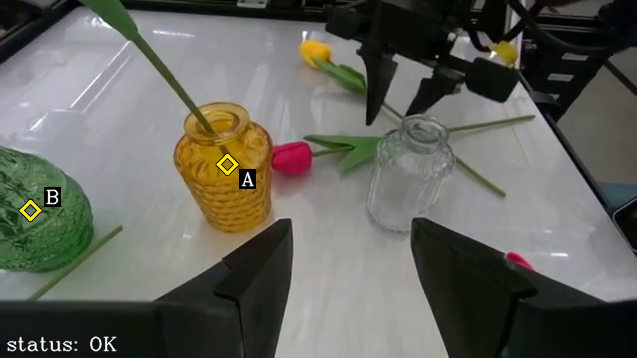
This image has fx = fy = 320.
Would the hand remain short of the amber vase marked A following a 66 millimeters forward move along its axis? yes
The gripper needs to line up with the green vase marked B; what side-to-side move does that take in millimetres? Roughly 205 millimeters to the left for the green vase marked B.
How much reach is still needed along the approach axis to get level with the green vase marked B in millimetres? About 97 millimeters.
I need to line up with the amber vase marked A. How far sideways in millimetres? Just about 77 millimeters to the left.
